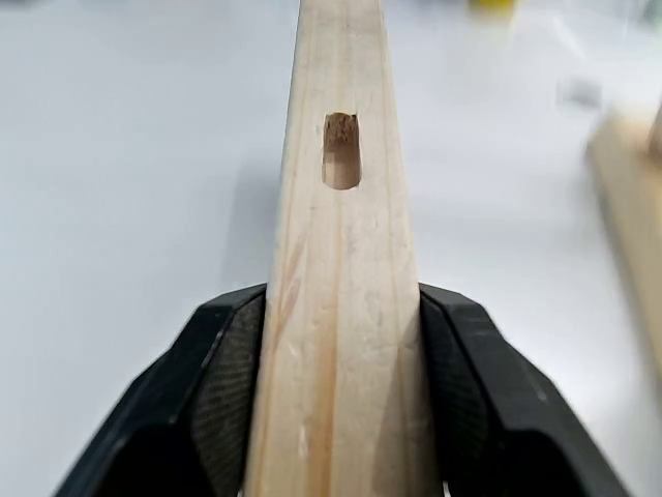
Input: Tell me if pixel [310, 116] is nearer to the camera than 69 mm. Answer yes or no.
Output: No.
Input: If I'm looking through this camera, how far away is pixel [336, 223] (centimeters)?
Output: Approximately 9.2 cm.
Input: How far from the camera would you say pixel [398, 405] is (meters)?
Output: Approximately 0.069 m.
